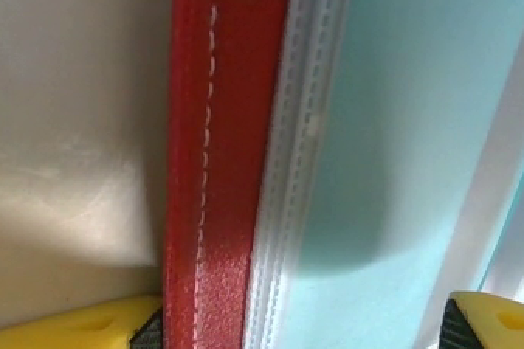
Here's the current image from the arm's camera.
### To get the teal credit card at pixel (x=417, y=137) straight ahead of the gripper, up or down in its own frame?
up

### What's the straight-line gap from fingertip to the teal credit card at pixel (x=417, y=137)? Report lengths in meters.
approx. 0.033 m

